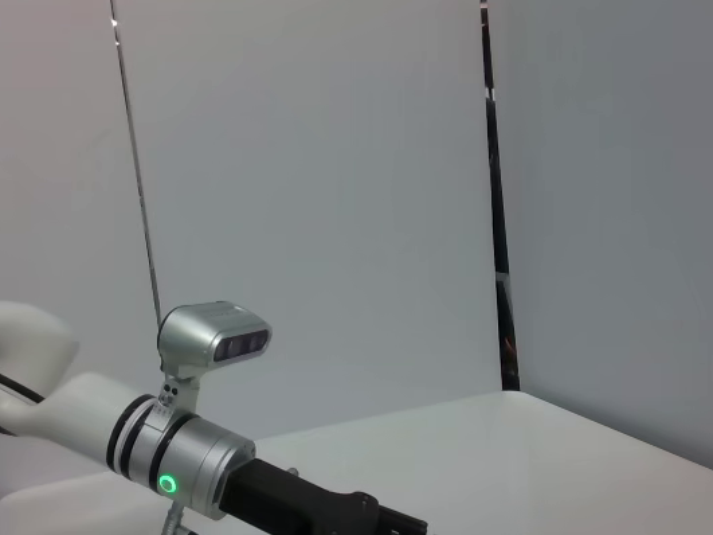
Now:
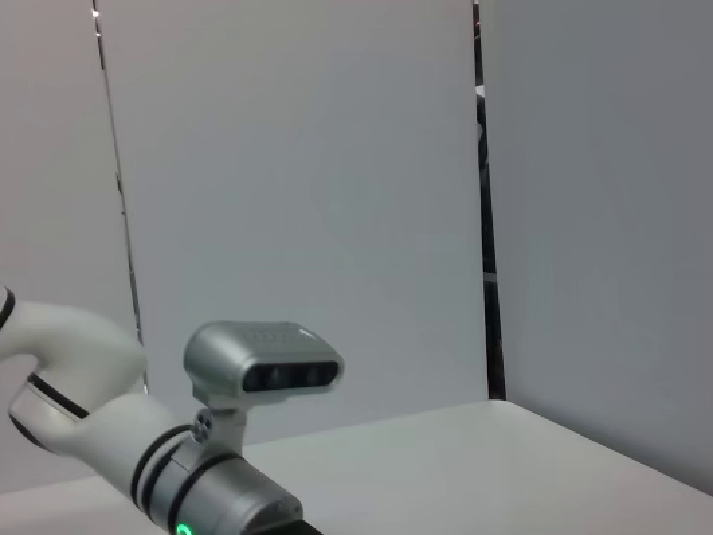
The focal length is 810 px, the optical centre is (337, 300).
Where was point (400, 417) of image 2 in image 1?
[415, 414]
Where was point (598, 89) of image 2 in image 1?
[606, 87]
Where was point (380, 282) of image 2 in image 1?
[393, 281]
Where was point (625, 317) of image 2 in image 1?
[636, 310]
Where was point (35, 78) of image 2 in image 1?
[57, 85]
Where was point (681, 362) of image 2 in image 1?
[693, 352]
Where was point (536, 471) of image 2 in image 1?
[551, 462]
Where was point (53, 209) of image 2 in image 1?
[74, 212]
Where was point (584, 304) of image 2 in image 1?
[596, 299]
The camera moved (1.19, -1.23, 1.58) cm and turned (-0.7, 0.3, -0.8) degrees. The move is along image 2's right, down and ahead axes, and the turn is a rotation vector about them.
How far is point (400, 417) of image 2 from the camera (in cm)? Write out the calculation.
In image 1: (415, 414)
Lens distortion: small
Corrected for the turn = (415, 414) rotated by (0.7, -0.3, 0.8) degrees = (409, 405)
Parallax in y = 405 - 417 = -12 px
Pixels from centre = 405 - 300 = 105 px
Depth = (focal length · move down - pixels from centre · move ahead) / parallax = (810 · (-1.23) - 105 · 1.58) / (-12) = (-996.3 - 165.9) / (-12) = -1162.2 / (-12) = 96.9 cm
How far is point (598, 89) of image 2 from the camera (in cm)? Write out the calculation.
In image 1: (606, 87)
Lens distortion: small
Corrected for the turn = (606, 87) rotated by (0.7, -0.3, 0.8) degrees = (605, 81)
Parallax in y = 81 - 89 = -8 px, too small to triangulate
Estimated depth ≈ 75.7 cm
